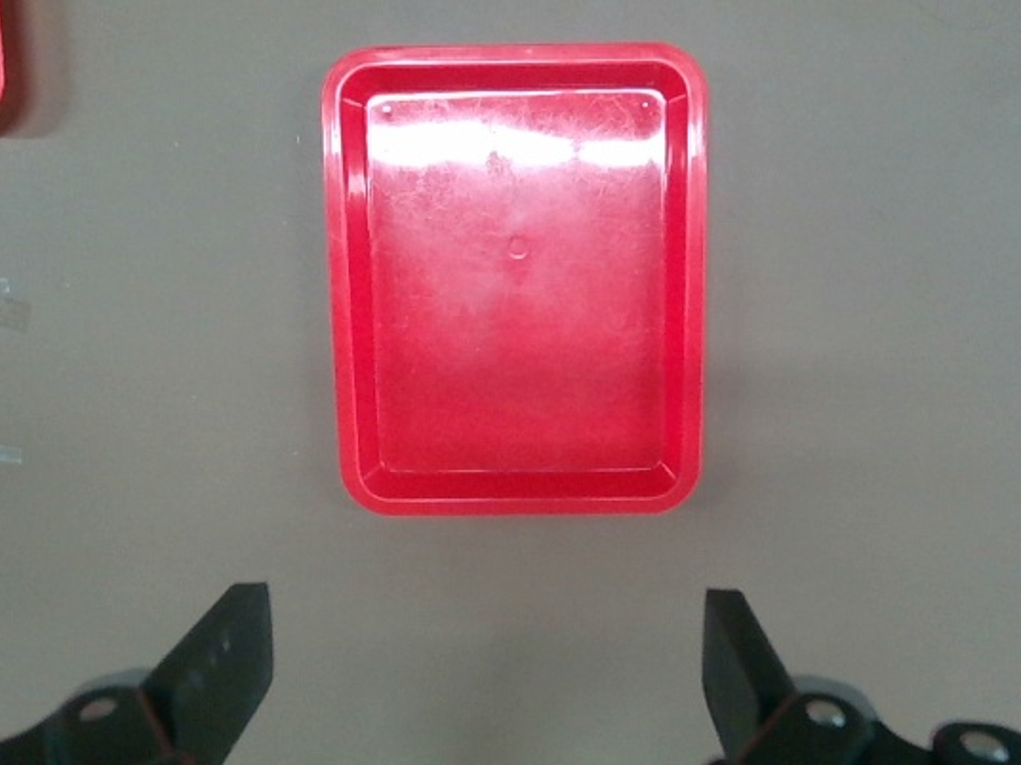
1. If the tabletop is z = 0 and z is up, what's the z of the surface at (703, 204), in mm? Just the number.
25
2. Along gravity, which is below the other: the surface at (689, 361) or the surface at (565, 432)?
surface at (565, 432)
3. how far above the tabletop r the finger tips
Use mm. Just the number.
397
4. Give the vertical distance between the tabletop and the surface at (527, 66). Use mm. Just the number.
30
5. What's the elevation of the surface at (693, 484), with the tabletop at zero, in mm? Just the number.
27
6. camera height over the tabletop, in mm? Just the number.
550
